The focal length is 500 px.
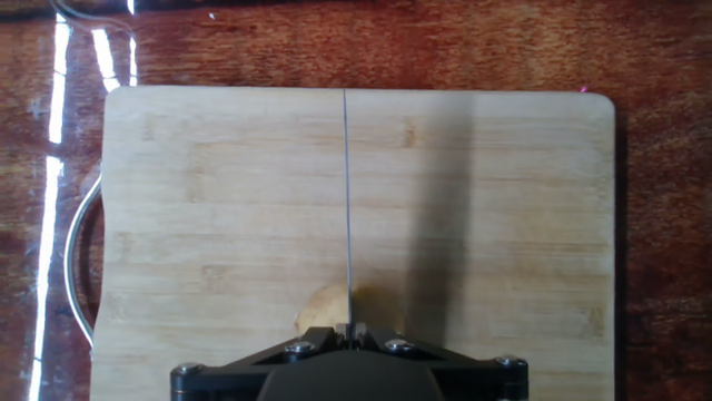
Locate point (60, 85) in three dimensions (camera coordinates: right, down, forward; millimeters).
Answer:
(-209, -78, 354)

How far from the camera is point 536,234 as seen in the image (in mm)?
318

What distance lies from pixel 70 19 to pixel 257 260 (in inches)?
8.59

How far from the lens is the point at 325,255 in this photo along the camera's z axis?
1.059ft

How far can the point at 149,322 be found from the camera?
0.33 meters

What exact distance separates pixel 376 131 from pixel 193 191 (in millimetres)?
126

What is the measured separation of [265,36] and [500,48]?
0.16 m

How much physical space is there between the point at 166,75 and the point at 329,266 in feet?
0.58

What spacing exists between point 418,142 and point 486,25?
0.10 metres

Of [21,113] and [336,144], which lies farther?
[21,113]

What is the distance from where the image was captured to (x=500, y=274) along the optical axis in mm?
318

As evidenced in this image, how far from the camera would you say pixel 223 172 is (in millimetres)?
328

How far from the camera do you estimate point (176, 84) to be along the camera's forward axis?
35.1 cm

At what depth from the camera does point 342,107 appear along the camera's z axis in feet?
1.07

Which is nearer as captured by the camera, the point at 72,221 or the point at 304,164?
the point at 304,164

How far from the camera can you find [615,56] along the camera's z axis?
1.118 ft

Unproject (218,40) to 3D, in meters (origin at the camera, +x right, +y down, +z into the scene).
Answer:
(-0.098, -0.108, 0.352)

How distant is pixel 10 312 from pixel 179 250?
132mm

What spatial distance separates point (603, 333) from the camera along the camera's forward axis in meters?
0.32

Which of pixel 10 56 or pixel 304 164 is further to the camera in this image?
pixel 10 56

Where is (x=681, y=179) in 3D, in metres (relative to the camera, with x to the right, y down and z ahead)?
(0.213, -0.011, 0.334)
